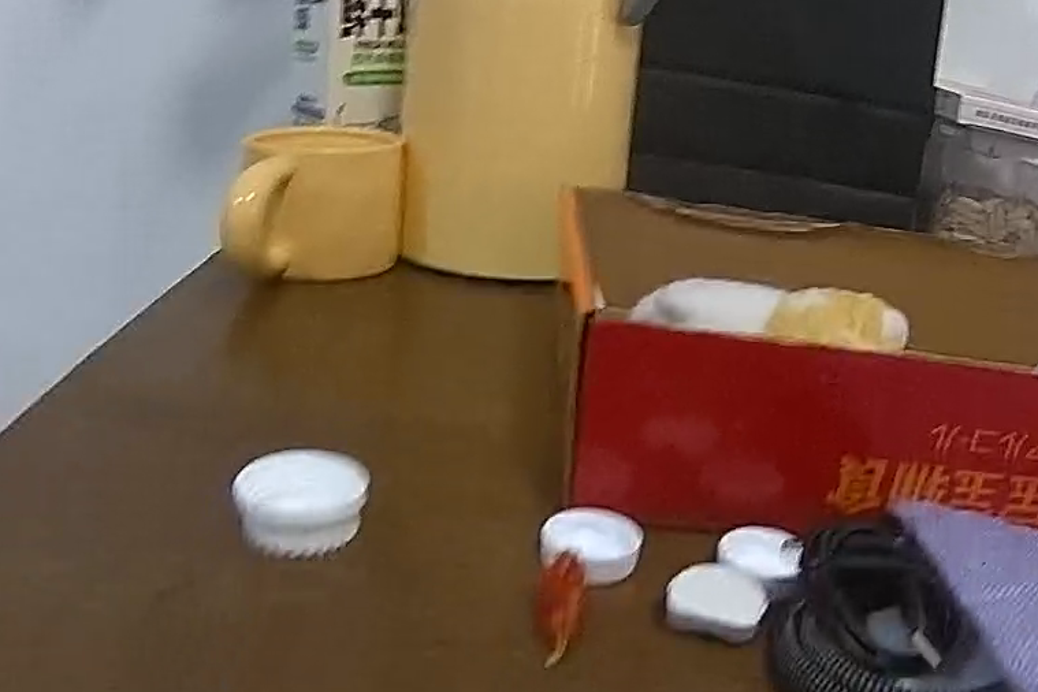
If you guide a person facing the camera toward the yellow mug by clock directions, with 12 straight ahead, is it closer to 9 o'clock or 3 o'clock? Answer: 3 o'clock
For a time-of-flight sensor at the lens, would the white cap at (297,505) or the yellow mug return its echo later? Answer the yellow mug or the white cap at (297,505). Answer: the yellow mug
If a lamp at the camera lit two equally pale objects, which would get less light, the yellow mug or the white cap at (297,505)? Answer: the yellow mug
